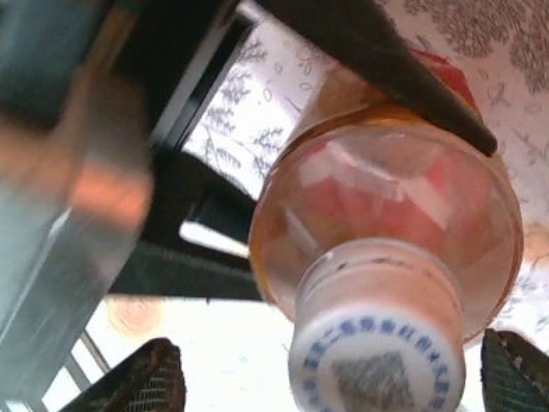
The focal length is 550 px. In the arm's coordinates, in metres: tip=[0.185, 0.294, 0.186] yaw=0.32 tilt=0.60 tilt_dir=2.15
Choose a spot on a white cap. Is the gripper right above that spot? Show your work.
White cap: pixel (376, 362)
Going straight down, the gripper lands at: (332, 361)
Offset right in the image: about 0.009 m
Offset up in the image: about 0.002 m
Image right, in the arm's axes = (cos(yaw), sin(yaw)) = (cos(0.32), sin(0.32)) = (0.949, 0.315)
Image up, in the arm's axes = (-sin(yaw), cos(yaw)) = (-0.315, 0.949)
Move = offset right * image right + offset up * image up = 0.009 * (0.949, 0.315) + 0.002 * (-0.315, 0.949) = (0.008, 0.005) m
New position = tip + move = (0.185, 0.294) + (0.008, 0.005) = (0.193, 0.299) m
Length of the move = sqrt(0.008^2 + 0.005^2) = 0.009 m
Lined up (within 0.02 m)? 0.009 < 0.02, so yes
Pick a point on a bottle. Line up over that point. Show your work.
Bottle: pixel (379, 296)
Going straight down, the gripper lands at: (332, 361)
Offset right in the image: about 0.009 m
Offset up in the image: about 0.013 m
Image right, in the arm's axes = (cos(yaw), sin(yaw)) = (cos(0.32), sin(0.32)) = (0.949, 0.315)
Image up, in the arm's axes = (-sin(yaw), cos(yaw)) = (-0.315, 0.949)
Move = offset right * image right + offset up * image up = 0.009 * (0.949, 0.315) + 0.013 * (-0.315, 0.949) = (0.004, 0.015) m
New position = tip + move = (0.185, 0.294) + (0.004, 0.015) = (0.189, 0.309) m
Length of the move = sqrt(0.004^2 + 0.015^2) = 0.016 m
Lined up already (within 0.02 m)? 0.016 < 0.02, so yes
